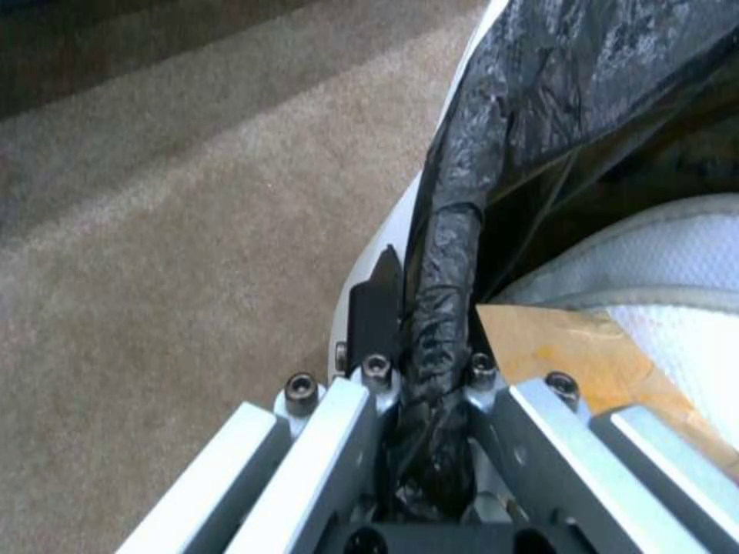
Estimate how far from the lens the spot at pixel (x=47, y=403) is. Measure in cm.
Roughly 35.0 centimeters
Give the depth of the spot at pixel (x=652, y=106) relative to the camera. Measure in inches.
Roughly 4.7 inches
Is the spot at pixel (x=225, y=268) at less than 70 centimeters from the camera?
Yes
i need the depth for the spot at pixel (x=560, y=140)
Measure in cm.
Roughly 12.5 centimeters
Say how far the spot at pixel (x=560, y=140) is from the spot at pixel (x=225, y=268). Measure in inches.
Roughly 15.1 inches
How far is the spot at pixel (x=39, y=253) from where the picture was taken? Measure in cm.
Roughly 39.2 centimeters
